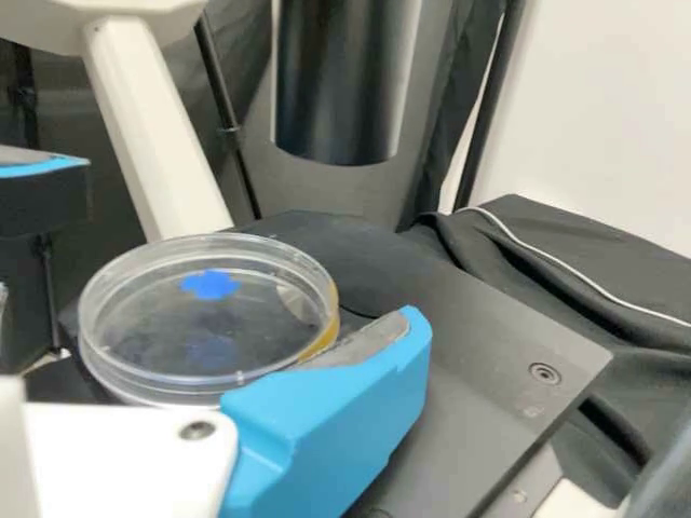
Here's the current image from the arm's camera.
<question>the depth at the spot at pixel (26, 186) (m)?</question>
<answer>0.183</answer>
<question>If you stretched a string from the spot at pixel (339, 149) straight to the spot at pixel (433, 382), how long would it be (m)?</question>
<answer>0.094</answer>
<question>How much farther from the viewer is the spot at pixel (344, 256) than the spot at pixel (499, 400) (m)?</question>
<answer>0.084</answer>
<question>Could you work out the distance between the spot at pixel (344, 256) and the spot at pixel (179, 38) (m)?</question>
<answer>0.222</answer>
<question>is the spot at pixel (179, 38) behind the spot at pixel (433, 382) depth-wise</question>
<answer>yes</answer>
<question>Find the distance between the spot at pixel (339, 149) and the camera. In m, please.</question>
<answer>0.157</answer>
